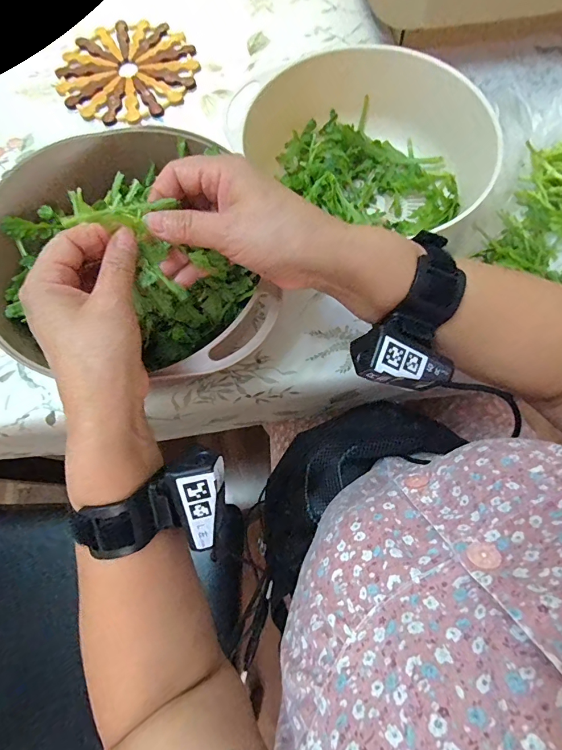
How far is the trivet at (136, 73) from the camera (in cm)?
53.4
